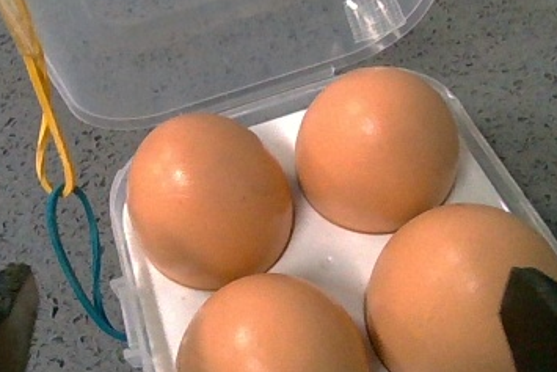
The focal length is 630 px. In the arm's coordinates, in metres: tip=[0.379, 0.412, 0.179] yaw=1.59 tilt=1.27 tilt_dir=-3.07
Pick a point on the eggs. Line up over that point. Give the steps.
Eggs: at (265, 286)
Where the gripper would land: (267, 340)
Offset right in the picture ≈ 0.000 m
Offset up in the picture ≈ 0.012 m
Picture right, in the arm's axes = (cos(yaw), sin(yaw)) = (cos(1.59), sin(1.59)) = (-0.019, 1.000)
Picture up, in the arm's axes = (-sin(yaw), cos(yaw)) = (-1.000, -0.019)
Move = offset right * picture right + offset up * picture up = 0.000 * (-0.019, 1.000) + 0.012 * (-1.000, -0.019) = (-0.012, 0.000) m
New position = tip + move = (0.379, 0.412) + (-0.012, 0.000) = (0.367, 0.412) m
Length of the move = sqrt((-0.012)^2 + 0.000^2) = 0.012 m
Lined up before moving (within 0.02 m)? 0.012 < 0.02, so yes
